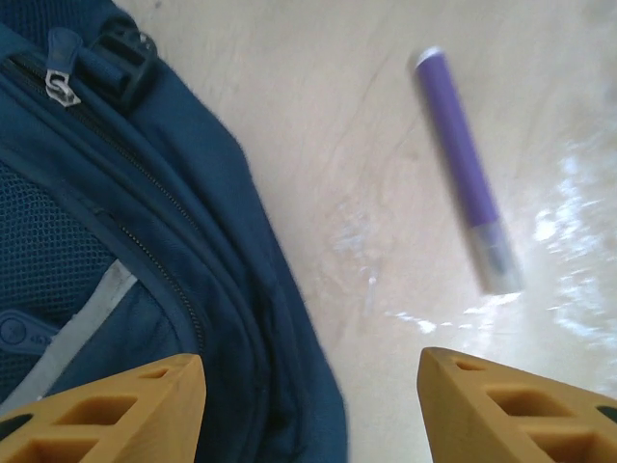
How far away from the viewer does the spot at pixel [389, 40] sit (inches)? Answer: 8.5 inches
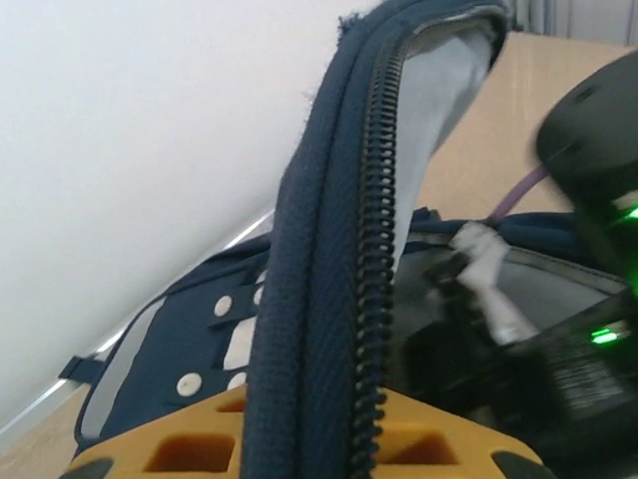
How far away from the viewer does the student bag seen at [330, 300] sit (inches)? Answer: 2.5 inches
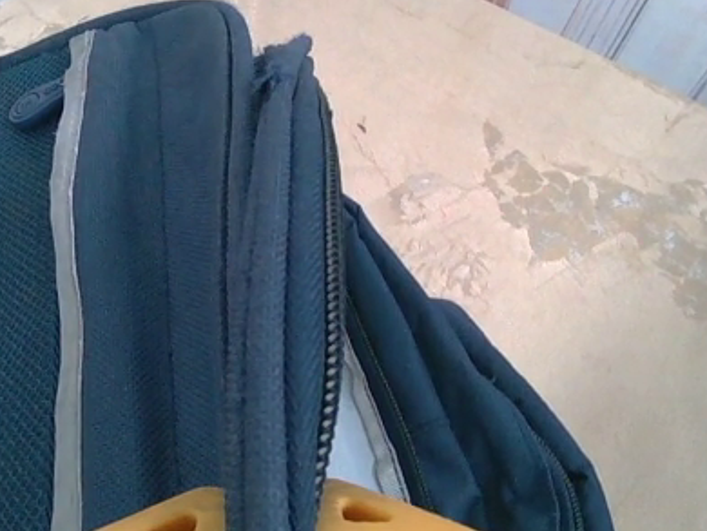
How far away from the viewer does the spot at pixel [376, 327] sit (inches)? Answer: 10.4 inches
